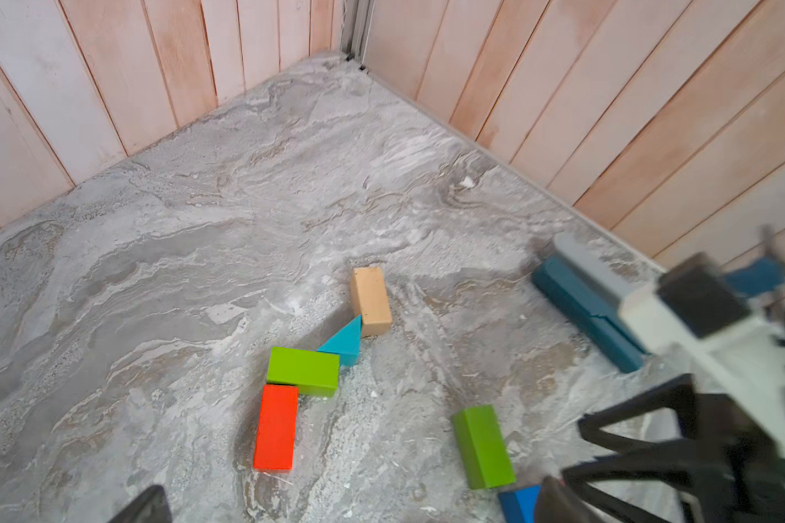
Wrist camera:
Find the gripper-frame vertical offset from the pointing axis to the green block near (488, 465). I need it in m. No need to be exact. Down: 0.18 m
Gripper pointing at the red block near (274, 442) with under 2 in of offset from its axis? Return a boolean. False
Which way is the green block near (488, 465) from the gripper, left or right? Right
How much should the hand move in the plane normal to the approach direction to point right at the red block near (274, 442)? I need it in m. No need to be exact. Left: 0.06 m and down: 0.14 m
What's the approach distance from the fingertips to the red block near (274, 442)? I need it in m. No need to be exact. 0.14 m
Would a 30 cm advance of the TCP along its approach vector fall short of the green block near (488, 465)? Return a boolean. False
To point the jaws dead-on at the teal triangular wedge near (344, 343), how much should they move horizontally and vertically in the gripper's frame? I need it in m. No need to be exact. Left: 0.01 m and down: 0.11 m
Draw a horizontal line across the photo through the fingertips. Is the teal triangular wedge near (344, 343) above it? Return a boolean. True
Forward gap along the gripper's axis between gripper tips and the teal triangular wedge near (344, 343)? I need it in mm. 214 mm
